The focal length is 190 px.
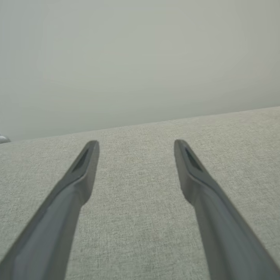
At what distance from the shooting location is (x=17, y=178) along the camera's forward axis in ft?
0.81

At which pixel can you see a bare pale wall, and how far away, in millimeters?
(132, 59), 497 millimeters

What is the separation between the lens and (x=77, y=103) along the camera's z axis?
0.55 m

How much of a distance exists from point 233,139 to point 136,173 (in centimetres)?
16.6

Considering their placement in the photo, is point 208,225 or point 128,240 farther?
point 128,240

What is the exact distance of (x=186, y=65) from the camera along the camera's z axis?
1.734 feet

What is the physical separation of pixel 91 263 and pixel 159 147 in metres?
0.18

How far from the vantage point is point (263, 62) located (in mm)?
554

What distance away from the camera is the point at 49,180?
0.24 metres

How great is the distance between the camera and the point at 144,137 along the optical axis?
32.0cm

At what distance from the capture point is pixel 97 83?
0.52m

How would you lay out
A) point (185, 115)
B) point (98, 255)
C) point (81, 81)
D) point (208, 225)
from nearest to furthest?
point (208, 225), point (98, 255), point (81, 81), point (185, 115)

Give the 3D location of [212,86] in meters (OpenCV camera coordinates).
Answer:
(0.218, -0.163, 0.575)

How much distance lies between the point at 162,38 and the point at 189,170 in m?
0.48

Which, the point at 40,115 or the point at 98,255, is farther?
the point at 40,115

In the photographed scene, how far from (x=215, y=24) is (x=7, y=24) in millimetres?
511

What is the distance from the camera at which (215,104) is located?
613 mm

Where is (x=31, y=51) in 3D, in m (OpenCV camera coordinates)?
(-0.274, -0.226, 0.452)
